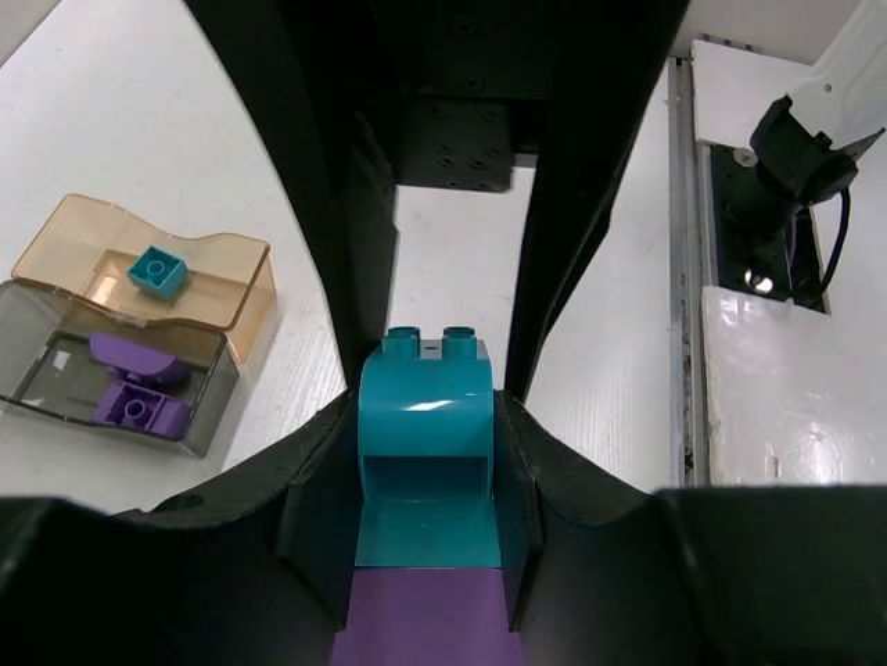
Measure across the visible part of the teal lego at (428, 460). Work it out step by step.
Real span ≈ 5.9 cm
Edge pixels: (428, 340), (428, 566)
Span in the image = 566 - 340 = 226 px
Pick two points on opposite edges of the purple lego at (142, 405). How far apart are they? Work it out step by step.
Real span ≈ 3.0 cm
Edge pixels: (138, 429), (146, 388)
Span in the image = √((146 - 138)² + (429 - 388)²) = 42 px
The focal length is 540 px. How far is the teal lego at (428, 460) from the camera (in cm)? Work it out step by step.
Depth = focal length · real span / span in the image = 540 · 5.9 / 226 = 14.1 cm
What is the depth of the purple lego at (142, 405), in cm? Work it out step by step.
Depth = focal length · real span / span in the image = 540 · 3.0 / 42 = 38.6 cm
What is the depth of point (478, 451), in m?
0.126
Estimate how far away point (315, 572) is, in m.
0.092
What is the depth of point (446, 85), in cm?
13.2
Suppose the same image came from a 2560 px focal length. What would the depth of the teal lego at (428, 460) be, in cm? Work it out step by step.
Depth = focal length · real span / span in the image = 2560 · 5.9 / 226 = 66.8 cm
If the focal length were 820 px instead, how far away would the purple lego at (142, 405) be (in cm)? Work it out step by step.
Depth = focal length · real span / span in the image = 820 · 3.0 / 42 = 58.6 cm
